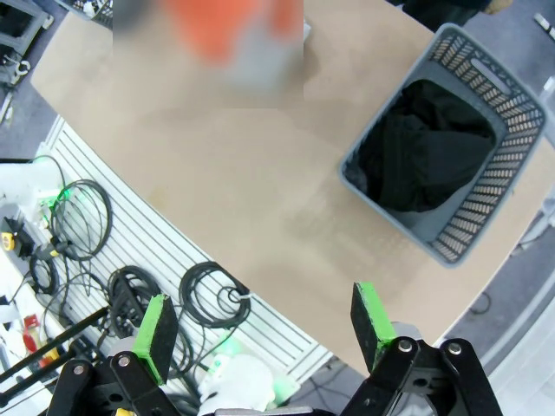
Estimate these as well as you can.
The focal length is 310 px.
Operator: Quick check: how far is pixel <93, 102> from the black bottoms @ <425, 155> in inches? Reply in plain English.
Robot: The black bottoms @ <425, 155> lie at a distance from pixel <93, 102> of about 26.5 in.
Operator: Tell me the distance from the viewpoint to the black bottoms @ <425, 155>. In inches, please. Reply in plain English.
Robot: The distance from the camera to the black bottoms @ <425, 155> is 14.3 in.
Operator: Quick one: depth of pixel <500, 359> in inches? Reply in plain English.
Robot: The picture puts pixel <500, 359> at a depth of 52.6 in.
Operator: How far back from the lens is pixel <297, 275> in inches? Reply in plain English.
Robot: Seen from the camera, pixel <297, 275> lies at a depth of 21.9 in.
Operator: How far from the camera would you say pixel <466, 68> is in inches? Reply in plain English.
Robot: The estimated depth of pixel <466, 68> from the camera is 16.5 in.
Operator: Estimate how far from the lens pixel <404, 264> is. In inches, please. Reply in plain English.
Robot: From the viewpoint of this photo, pixel <404, 264> is 20.5 in away.
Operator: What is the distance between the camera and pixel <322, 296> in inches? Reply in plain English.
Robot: The distance from the camera to pixel <322, 296> comes out to 21.8 in.
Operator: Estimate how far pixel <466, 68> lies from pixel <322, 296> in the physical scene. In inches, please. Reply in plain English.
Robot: Pixel <322, 296> and pixel <466, 68> are 18.7 in apart.
